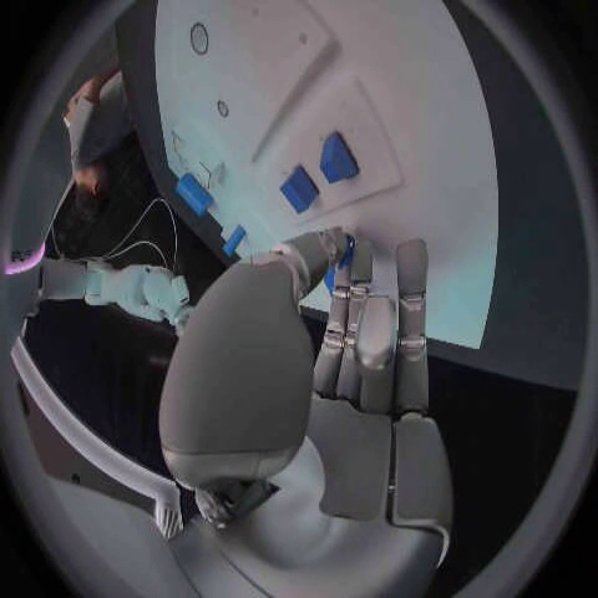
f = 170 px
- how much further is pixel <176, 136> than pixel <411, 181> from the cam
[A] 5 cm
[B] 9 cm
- A
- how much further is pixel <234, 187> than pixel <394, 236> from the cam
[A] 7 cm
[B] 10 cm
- A
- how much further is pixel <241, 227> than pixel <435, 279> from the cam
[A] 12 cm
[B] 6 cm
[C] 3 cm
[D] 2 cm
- A
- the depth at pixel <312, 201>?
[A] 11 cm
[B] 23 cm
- A
